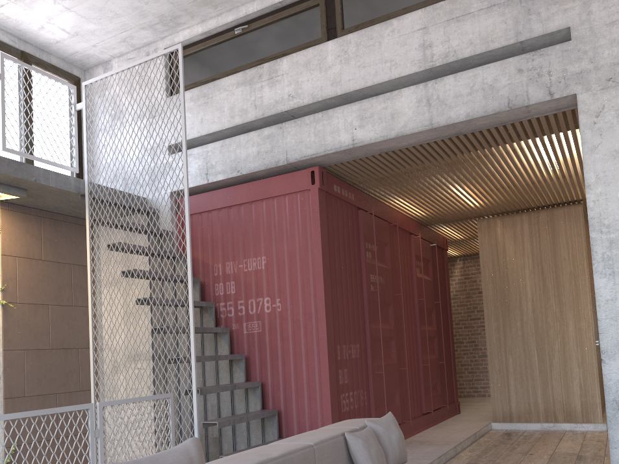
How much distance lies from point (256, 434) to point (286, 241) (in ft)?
6.72

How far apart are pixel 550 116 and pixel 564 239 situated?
11.7ft

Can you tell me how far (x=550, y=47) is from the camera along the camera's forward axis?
493 cm

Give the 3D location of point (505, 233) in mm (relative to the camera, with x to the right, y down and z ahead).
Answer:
(2952, 36, 8643)

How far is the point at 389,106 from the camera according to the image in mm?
5561

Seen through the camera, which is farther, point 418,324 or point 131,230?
point 418,324

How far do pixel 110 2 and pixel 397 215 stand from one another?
14.0 feet

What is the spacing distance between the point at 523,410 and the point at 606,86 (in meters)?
5.11

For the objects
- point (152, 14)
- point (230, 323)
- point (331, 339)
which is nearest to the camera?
point (331, 339)

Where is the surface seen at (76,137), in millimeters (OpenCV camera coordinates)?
(-2435, -971, 6169)

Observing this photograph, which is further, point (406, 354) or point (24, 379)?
point (406, 354)

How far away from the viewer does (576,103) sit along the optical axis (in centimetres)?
496

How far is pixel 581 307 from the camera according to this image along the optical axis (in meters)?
7.96

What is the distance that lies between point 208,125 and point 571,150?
392cm

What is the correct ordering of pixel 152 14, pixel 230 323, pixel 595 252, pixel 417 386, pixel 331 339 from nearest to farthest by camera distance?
pixel 595 252 < pixel 331 339 < pixel 230 323 < pixel 152 14 < pixel 417 386

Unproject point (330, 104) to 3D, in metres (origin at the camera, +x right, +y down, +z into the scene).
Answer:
(0.22, -1.29, 6.04)

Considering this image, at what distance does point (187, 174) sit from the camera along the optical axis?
5.35m

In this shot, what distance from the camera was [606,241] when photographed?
4.46 m

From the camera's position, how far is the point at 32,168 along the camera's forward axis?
563 cm

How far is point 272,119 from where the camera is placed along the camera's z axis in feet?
20.8

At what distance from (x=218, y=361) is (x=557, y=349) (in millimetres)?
4946

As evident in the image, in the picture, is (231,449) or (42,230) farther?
(42,230)

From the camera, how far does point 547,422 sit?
7.88 meters
